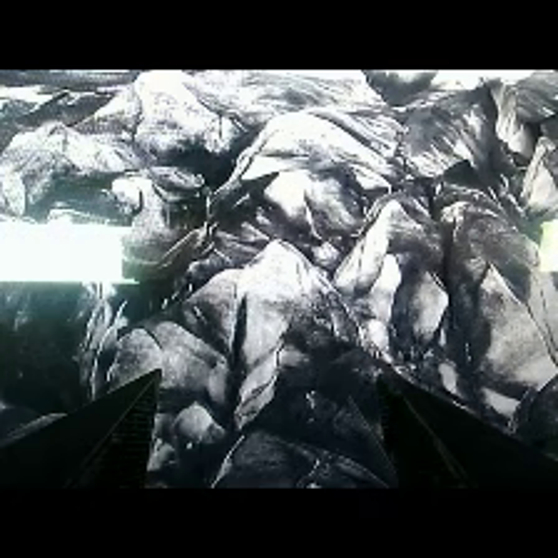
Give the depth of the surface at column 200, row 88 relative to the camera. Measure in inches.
Approximately 11.2 inches.
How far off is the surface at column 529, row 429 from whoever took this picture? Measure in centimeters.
Roughly 34.5 centimeters.
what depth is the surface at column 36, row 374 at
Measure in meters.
The camera is 0.305 meters from the surface at column 36, row 374.
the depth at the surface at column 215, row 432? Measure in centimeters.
Looks like 32.4 centimeters.
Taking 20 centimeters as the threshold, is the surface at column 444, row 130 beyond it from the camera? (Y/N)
Y
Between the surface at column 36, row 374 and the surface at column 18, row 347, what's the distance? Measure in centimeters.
Looks like 1.7 centimeters.
